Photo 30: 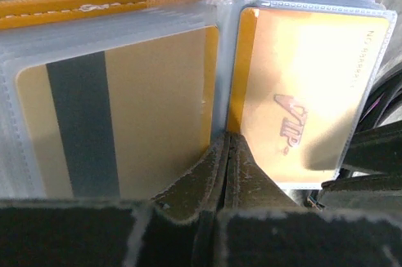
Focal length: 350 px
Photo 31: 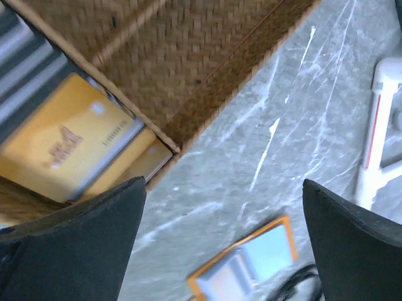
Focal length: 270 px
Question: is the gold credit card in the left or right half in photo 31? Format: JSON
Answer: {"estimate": "left"}

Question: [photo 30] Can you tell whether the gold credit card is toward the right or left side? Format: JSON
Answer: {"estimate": "right"}

